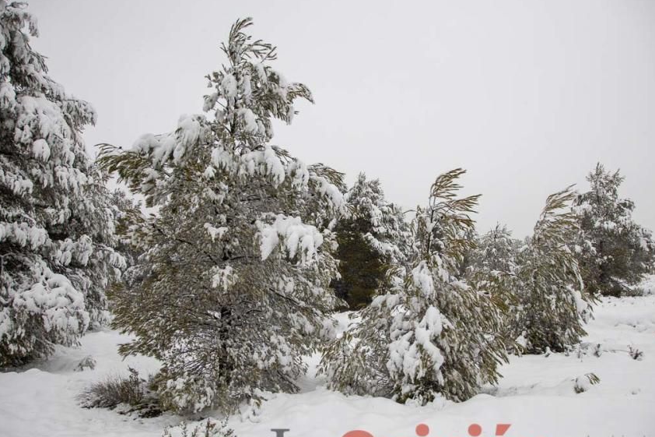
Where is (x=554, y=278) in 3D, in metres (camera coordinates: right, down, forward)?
(5.72, 1.52, 8.70)

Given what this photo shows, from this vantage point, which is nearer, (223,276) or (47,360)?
(223,276)

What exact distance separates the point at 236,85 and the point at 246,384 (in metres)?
4.99

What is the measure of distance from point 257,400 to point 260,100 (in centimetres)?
510

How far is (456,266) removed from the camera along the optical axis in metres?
5.96

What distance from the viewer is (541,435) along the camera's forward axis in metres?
3.69

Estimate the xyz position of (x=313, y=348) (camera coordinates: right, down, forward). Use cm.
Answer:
(-25, 238, 631)

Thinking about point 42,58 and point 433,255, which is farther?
point 42,58

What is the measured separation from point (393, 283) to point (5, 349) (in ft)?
27.6

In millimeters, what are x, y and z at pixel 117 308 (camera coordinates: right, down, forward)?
(-3363, 1447, 5573)

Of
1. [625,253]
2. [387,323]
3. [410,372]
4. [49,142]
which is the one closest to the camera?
[410,372]

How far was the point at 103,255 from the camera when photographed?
10248 millimetres

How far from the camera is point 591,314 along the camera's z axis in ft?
27.6

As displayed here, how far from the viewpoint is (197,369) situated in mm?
5531

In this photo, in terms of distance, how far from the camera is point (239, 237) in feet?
19.2

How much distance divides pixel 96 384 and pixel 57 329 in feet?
5.34

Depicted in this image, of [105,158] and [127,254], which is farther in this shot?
[127,254]

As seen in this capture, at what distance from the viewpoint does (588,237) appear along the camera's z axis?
1906cm

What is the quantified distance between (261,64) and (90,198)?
7359 mm

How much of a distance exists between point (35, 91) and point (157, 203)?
18.1 ft

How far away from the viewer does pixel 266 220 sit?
233 inches

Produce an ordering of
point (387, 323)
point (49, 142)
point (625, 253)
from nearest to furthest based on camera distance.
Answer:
point (387, 323)
point (49, 142)
point (625, 253)

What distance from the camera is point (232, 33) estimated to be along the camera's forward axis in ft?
20.6
